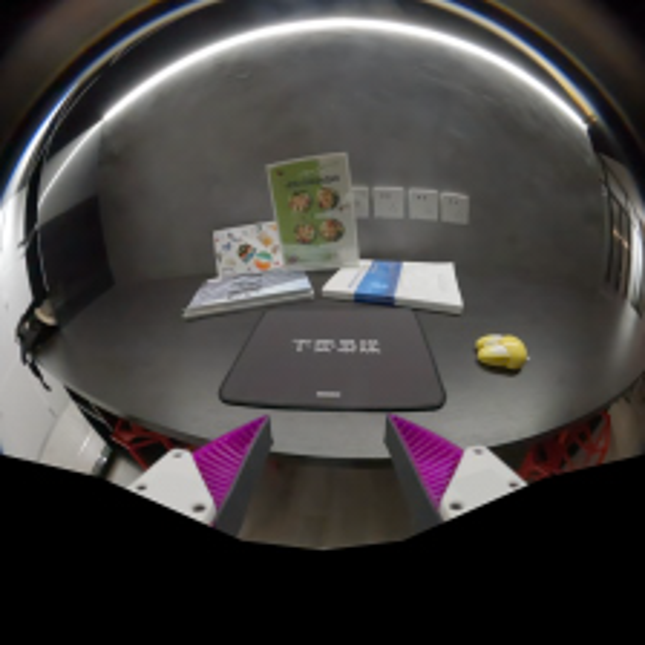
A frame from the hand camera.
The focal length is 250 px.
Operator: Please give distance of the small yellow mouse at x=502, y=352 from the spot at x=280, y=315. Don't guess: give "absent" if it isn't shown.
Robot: They're about 40.1 centimetres apart.
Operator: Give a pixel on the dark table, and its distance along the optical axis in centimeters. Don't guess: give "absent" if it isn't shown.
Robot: x=145, y=346, 41.9 centimetres
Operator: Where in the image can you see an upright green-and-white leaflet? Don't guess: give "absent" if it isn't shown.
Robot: x=312, y=203
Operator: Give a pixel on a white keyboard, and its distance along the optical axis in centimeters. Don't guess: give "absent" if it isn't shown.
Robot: absent
